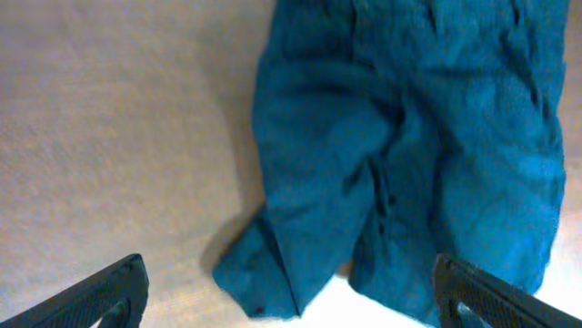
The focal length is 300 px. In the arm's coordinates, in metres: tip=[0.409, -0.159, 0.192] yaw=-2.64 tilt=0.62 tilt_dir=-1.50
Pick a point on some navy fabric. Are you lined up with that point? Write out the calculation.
Navy fabric: at (406, 124)
Spot straight below the gripper: (231, 217)
Offset right in the image ≈ 0.183 m
Offset up in the image ≈ 0.101 m
Image right, in the arm's axes = (cos(yaw), sin(yaw)) = (cos(-2.64), sin(-2.64)) = (-0.877, -0.481)
Image up, in the arm's axes = (-sin(yaw), cos(yaw)) = (0.481, -0.877)
Move = offset right * image right + offset up * image up = 0.183 * (-0.877, -0.481) + 0.101 * (0.481, -0.877) = (-0.112, -0.177) m
Target = tip + move = (0.409, -0.159) + (-0.112, -0.177) = (0.297, -0.336) m
Distance to move = sqrt((-0.112)^2 + (-0.177)^2) = 0.209 m
Lined up (within 0.02 m)? 0.209 >= 0.02, so no
